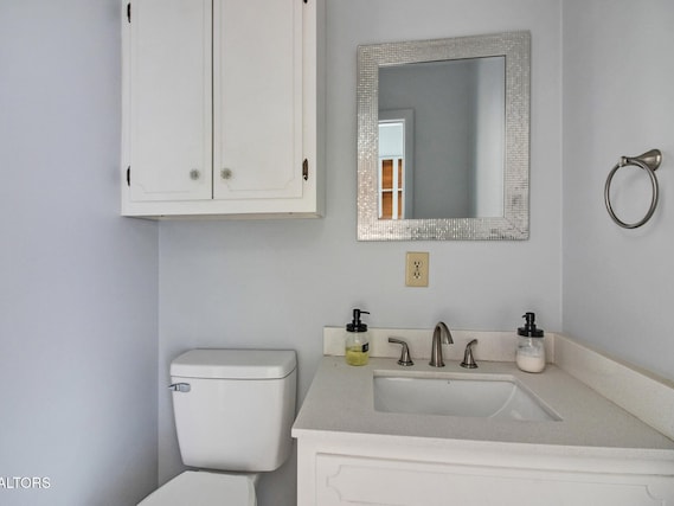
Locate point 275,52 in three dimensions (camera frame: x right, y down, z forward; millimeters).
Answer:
(-196, -629, 1015)

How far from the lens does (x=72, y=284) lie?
887 millimetres

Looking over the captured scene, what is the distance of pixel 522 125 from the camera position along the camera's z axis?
121cm

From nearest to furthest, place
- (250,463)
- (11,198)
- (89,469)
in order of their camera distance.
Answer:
(11,198) → (89,469) → (250,463)

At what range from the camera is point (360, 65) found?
1.24 meters

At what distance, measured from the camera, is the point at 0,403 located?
0.71 metres

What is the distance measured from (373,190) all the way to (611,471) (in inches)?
38.3

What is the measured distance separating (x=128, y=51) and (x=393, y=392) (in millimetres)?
1427

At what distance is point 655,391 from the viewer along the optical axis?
742mm

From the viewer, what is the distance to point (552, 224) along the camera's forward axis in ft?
3.97

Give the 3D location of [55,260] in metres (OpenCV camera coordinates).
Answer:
(-0.76, 0.02, 0.84)

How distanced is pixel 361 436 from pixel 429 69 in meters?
1.24

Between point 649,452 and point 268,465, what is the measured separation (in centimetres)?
102

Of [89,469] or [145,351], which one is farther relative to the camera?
[145,351]

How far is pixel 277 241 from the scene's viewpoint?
1.30 m

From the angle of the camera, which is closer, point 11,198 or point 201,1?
point 11,198

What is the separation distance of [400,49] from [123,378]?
1.56 metres

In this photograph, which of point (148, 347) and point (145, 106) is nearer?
point (145, 106)

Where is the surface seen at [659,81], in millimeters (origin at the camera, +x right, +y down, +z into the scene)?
(738, -395, 785)

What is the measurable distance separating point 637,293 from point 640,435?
33 centimetres

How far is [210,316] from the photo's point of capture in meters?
1.31

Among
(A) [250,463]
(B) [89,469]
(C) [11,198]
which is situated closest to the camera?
(C) [11,198]

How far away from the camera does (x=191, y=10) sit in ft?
3.38
